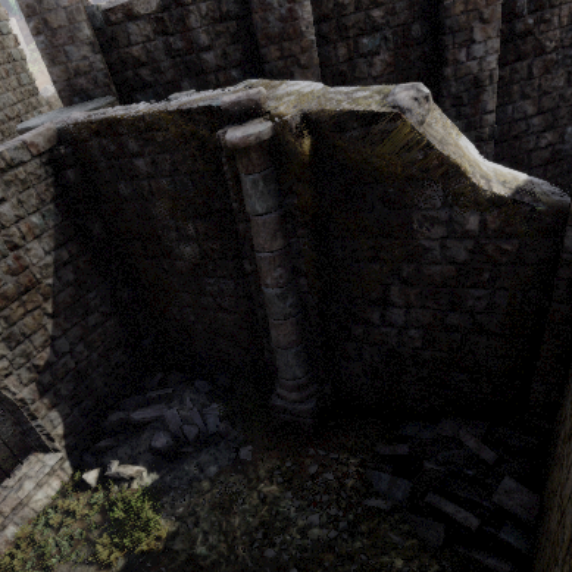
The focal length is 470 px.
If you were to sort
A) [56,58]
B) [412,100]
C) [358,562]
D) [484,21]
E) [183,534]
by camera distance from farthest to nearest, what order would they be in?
[484,21], [56,58], [183,534], [358,562], [412,100]

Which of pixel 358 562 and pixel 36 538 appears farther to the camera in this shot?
pixel 36 538

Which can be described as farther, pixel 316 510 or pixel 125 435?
pixel 125 435

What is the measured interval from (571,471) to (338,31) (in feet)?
36.2

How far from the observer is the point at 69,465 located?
9877mm

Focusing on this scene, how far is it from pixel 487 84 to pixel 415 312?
7.78 meters

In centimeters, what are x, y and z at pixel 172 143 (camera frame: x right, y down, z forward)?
(-198, -237, 829)

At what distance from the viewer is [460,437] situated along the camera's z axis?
8.29m

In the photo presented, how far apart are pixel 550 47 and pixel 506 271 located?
8862 mm

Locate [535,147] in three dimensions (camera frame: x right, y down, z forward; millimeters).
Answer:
(6826, -3674, 14507)

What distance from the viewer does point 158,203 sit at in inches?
366

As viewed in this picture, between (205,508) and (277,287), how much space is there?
4577 mm

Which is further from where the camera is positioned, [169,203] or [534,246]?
[169,203]

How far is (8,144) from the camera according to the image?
28.7ft

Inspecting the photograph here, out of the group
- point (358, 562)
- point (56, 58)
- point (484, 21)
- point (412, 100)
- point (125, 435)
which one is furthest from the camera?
point (484, 21)

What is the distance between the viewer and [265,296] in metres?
8.64

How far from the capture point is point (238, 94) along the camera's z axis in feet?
24.6

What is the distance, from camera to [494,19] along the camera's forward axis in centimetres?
1246

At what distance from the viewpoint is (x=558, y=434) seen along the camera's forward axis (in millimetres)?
6601

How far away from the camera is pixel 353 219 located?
788cm

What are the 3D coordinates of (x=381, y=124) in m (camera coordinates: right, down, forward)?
(1.26, -2.15, 6.99)

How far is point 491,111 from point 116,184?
9755 millimetres

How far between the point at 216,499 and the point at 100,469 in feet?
9.53
